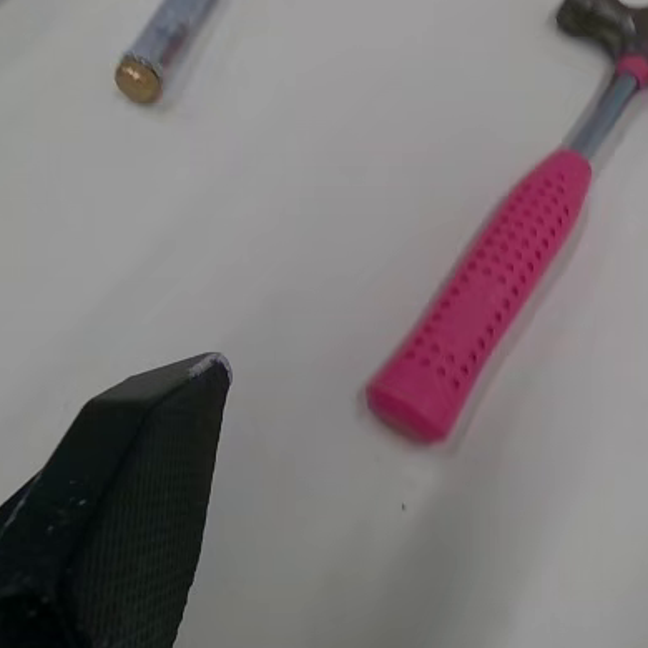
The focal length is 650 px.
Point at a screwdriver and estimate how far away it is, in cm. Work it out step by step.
Pixel: (142, 72)
Endpoints: (163, 1), (200, 24)
Size in pixels = sqrt((200 - 163)^2 + (24 - 1)^2) = 44 px
True size: about 1.3 cm
Distance = focal length * true size / size in pixels = 650 * 1.3 / 44 = 19.2 cm
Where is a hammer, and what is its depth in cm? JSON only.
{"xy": [419, 394], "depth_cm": 16.3}
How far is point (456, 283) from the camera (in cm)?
17.9
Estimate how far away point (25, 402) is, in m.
0.16
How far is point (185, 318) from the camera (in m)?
0.17
